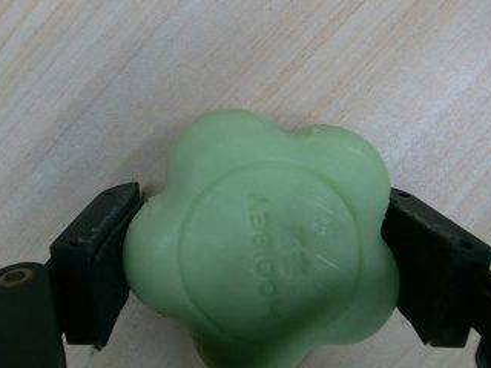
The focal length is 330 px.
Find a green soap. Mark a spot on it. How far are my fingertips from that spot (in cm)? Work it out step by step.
Where the fingertips would meet: pixel (251, 206), depth ≈ 11.4 cm
Green soap: pixel (260, 261), depth ≈ 6.2 cm
Forward = object depth - fingertip depth = 6.2 - 11.4 = -5.2 cm
Right of the fingertips ≈ -0.3 cm
Down from the fingertips ≈ 0.7 cm
Total distance = √(forward² + right² + down²) = √((-5.2)² + (-0.3)² + 0.7²) = 5.3 cm
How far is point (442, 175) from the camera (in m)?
0.105
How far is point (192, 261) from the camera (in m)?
0.062
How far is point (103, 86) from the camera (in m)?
0.103
